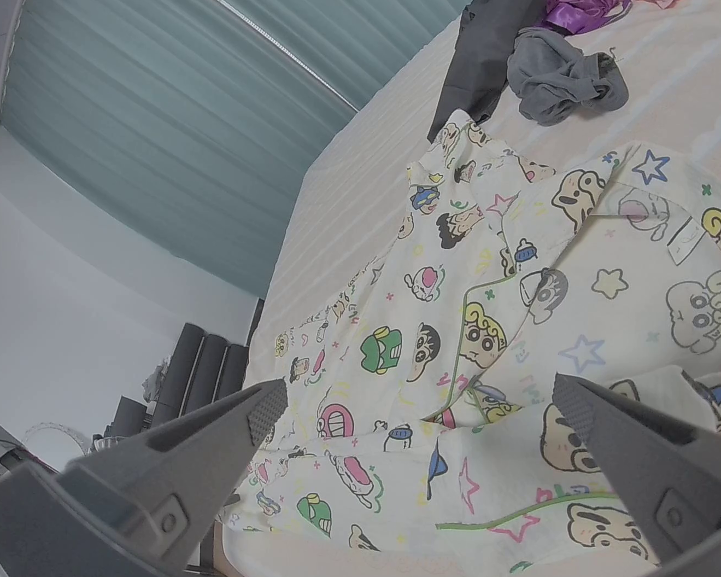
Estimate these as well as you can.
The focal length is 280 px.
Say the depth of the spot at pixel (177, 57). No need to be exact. 107 cm
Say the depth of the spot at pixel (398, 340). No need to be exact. 28 cm
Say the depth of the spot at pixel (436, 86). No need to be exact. 54 cm
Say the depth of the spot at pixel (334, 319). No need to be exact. 40 cm
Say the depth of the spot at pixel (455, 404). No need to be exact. 19 cm
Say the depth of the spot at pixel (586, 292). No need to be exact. 15 cm
